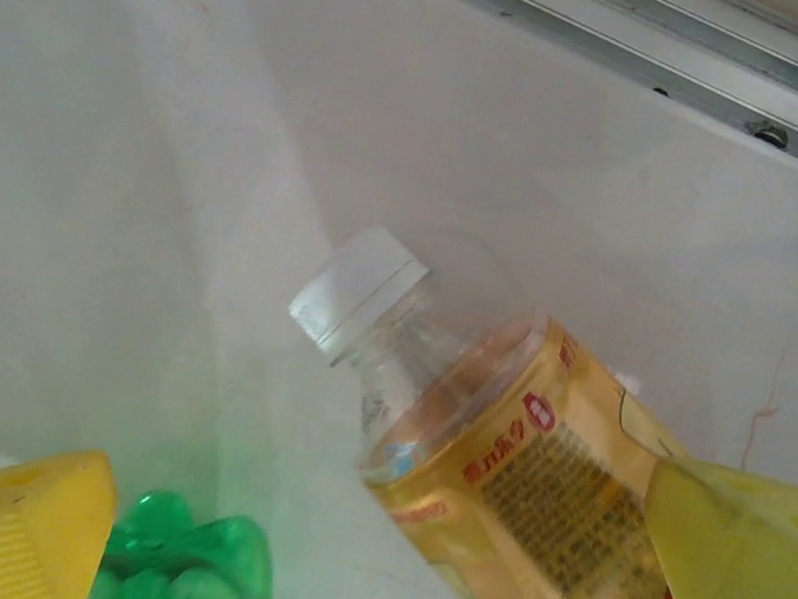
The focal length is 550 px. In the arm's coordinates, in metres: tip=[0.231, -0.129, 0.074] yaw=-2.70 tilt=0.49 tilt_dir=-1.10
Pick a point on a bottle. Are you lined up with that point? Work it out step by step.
Bottle: pixel (508, 454)
Going straight down, the gripper lands at: (383, 461)
Error right in the picture: about 0.023 m
Error up in the picture: about 0.004 m
Picture right, in the arm's axes = (cos(yaw), sin(yaw)) = (cos(-2.70), sin(-2.70)) = (-0.904, -0.427)
Picture up, in the arm's axes = (-sin(yaw), cos(yaw)) = (0.427, -0.904)
Move = error right * picture right + error up * picture up = 0.023 * (-0.904, -0.427) + 0.004 * (0.427, -0.904) = (-0.019, -0.013) m
Goal = tip + move = (0.231, -0.129) + (-0.019, -0.013) = (0.212, -0.142) m
Distance to move = sqrt((-0.019)^2 + (-0.013)^2) = 0.023 m
Lined up (within 0.02 m)? 0.023 >= 0.02, so no
